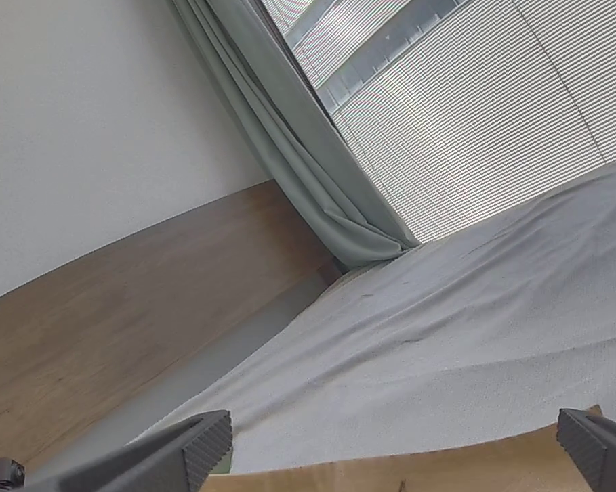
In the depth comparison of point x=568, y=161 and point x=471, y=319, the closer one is point x=471, y=319.
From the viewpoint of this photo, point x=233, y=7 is 45.8 inches away.
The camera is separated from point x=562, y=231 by 18.2 inches.
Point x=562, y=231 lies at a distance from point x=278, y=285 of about 36.3 inches.
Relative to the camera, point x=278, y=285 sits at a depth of 47.9 inches.
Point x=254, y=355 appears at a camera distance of 36.9 inches.
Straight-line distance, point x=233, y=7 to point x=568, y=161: 49.4 inches.
